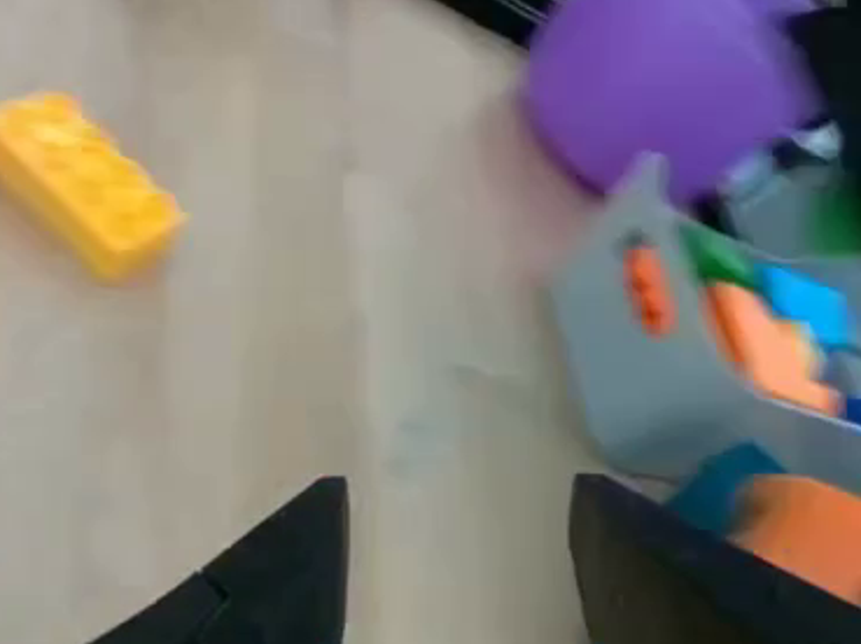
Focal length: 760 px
A grasp on the yellow brick at [50, 157] requires a jaw opening of about 0.034 m.
When the blue brick at [803, 299] and the yellow brick at [50, 157] are compared by camera distance, the farther is the blue brick.
